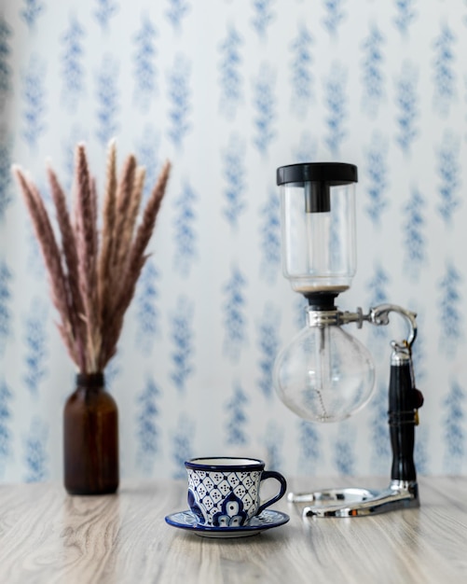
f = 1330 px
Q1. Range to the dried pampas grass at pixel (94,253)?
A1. It's about 151.5 centimeters away.

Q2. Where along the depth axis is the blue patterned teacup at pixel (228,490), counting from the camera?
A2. I'd say 122.2 centimeters.

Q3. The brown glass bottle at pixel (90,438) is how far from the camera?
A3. The brown glass bottle at pixel (90,438) sits about 150.0 centimeters away.

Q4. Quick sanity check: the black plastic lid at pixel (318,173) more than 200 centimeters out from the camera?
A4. no

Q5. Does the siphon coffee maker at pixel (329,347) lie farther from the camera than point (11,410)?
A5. no

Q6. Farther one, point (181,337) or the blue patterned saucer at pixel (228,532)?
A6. Point (181,337) is deeper.

